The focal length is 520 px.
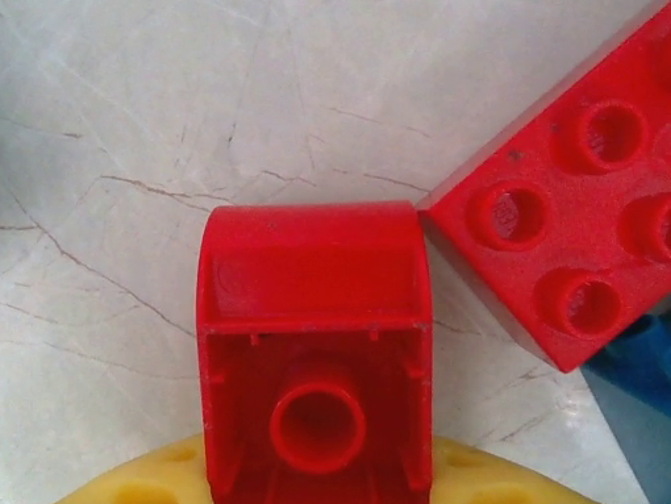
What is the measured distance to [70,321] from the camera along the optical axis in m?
0.091

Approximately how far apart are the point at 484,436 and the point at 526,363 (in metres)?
0.015

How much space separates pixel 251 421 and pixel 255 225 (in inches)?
1.20

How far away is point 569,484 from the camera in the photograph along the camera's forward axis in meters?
0.095

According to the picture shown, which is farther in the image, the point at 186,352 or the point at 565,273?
the point at 186,352

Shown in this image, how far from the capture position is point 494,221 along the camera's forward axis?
0.236 ft

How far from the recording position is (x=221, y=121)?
0.090 meters

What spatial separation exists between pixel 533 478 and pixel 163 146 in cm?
7.9

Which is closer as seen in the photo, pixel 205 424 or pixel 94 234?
pixel 205 424

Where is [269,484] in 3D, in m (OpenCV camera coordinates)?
(-0.010, 0.035, 0.075)

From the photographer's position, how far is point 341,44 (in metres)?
0.089

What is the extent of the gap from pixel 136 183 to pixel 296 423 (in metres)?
0.050

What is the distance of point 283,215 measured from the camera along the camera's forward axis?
0.076m

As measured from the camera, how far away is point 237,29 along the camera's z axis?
8.9 centimetres

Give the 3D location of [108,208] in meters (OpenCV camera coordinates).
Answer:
(-0.040, -0.008, 0.090)

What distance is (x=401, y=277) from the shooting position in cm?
7.1

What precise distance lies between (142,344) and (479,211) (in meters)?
0.062

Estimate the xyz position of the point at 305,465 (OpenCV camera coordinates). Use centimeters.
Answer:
(-0.4, 2.9, 7.0)

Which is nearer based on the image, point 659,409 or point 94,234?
point 659,409

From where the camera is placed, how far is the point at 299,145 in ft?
0.296

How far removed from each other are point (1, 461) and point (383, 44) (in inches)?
4.04
